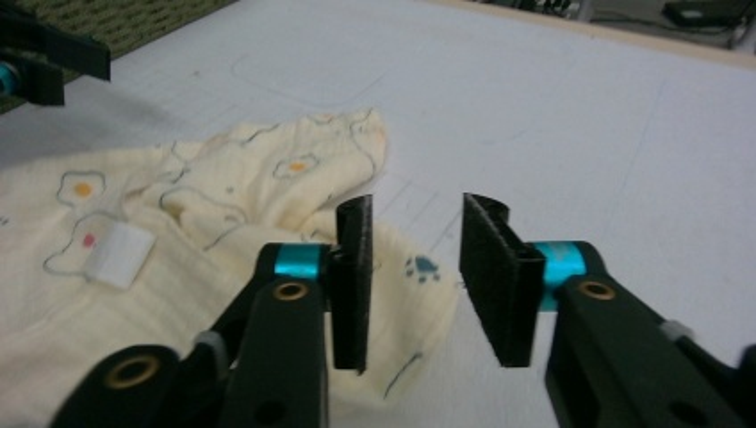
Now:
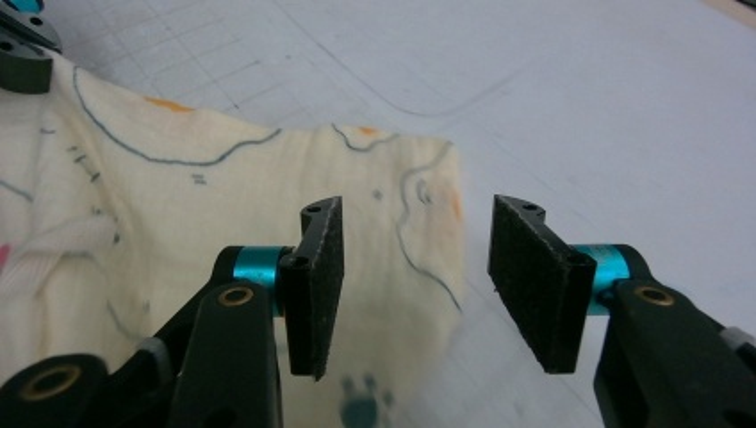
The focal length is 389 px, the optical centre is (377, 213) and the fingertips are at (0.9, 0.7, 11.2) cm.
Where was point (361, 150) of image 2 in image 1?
[324, 123]
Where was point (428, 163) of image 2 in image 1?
[362, 122]
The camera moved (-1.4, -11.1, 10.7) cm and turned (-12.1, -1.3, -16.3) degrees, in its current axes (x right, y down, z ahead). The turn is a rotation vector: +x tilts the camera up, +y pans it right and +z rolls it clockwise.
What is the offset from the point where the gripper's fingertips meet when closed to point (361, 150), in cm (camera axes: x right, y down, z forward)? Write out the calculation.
Same point in image 1: (324, 123)
Lens distortion: small
Without the rotation = (324, 123) rotated by (12.1, 1.3, 16.3) degrees = (371, 21)
Disparity in y = 21 − 150 = -129 px
Pixels from centre = 21 − 213 = -192 px
Depth = (focal length × move down − pixels from centre × move ahead) / disparity = (389 × (-11.1) − (-192) × 10.7) / (-129) = (-4317.9 − (-2054.4)) / (-129) = -2263.5 / (-129) = 17.5 cm
Right of the camera = (x − centre x) × depth / focal length = (361 − 377) × 17.5 / 389 = -0.7 cm
Down from the camera = (y − centre y) × depth / focal length = (150 − 213) × 17.5 / 389 = -2.8 cm
Offset = (right, down, depth) − fingertips = (-0.7, -2.8, 17.5) − (0.9, 0.7, 11.2) = (-1.6, -3.5, 6.3) cm
Between the fingers? no
